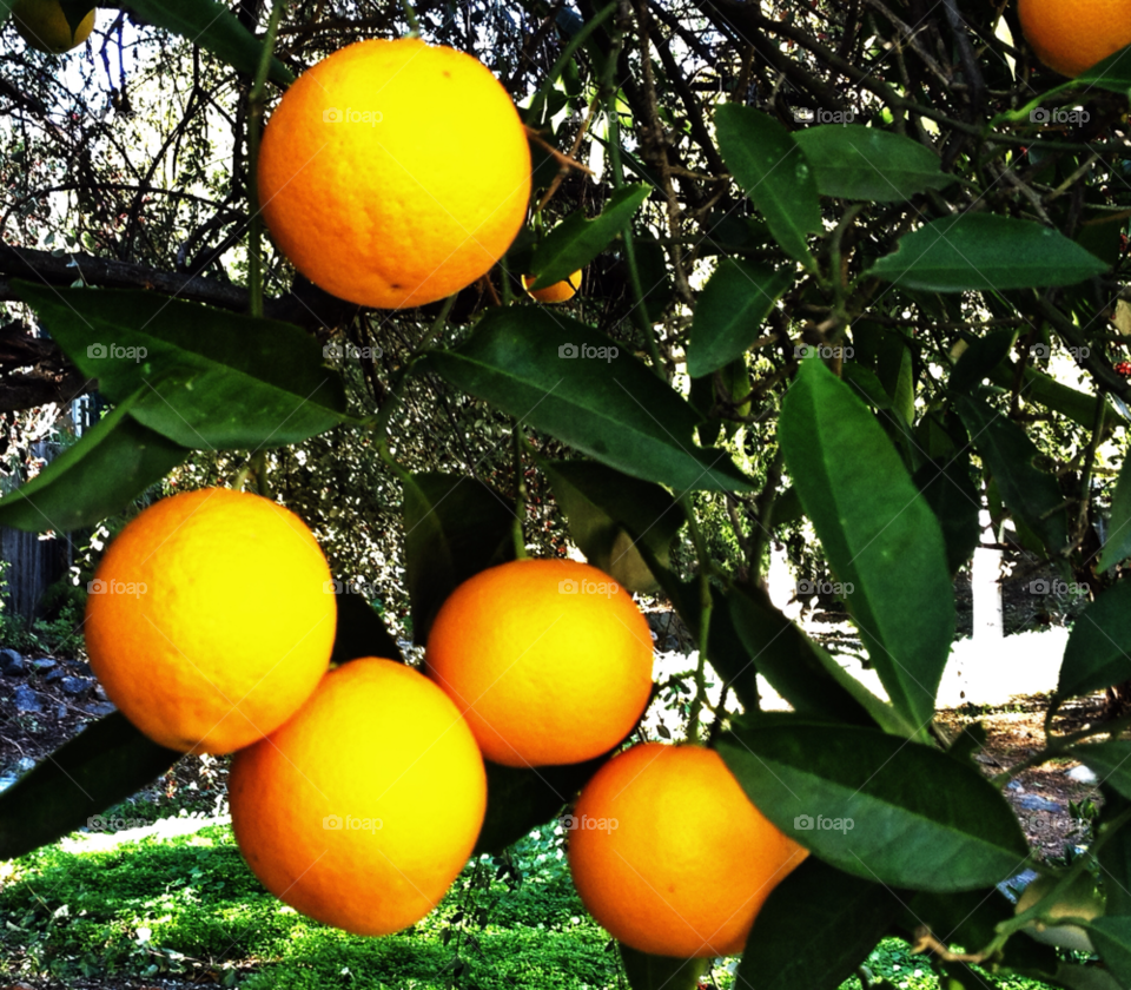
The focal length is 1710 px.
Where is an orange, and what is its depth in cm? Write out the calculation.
Location: (363, 799)
Endpoints: (306, 912), (422, 674)
Span in pixels = √((422 - 306)² + (912 - 674)²) = 265 px
True span ≈ 7.7 cm
Distance from the camera = focal length × true span / span in pixels = 1710 × 7.7 / 265 = 49.7 cm
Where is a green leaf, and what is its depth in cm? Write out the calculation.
Location: (873, 533)
Endpoints: (806, 363), (933, 710)
Span in pixels = √((933 - 806)² + (710 - 363)²) = 370 px
True span ≈ 10.3 cm
Distance from the camera = focal length × true span / span in pixels = 1710 × 10.3 / 370 = 47.6 cm
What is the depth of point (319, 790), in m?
0.49
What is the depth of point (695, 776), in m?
0.52
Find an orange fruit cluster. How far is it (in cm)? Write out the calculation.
Location: (416, 737)
Endpoints: (92, 595), (787, 872)
Span in pixels = √((787 - 92)² + (872 - 595)²) = 748 px
True span ≈ 21.9 cm
Distance from the camera = focal length × true span / span in pixels = 1710 × 21.9 / 748 = 50.1 cm
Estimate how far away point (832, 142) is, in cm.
56.3
